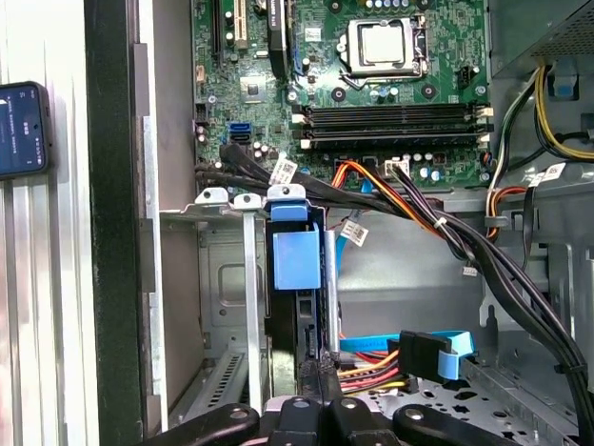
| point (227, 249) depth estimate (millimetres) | 326 |
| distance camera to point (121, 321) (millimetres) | 155 |
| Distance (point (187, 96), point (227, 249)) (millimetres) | 128 |
